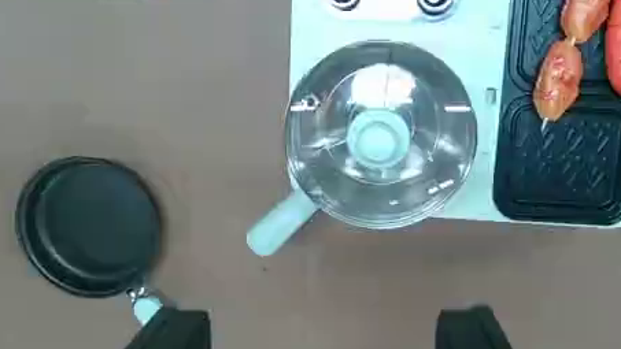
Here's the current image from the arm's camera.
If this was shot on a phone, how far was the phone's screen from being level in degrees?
Roughly 15°.
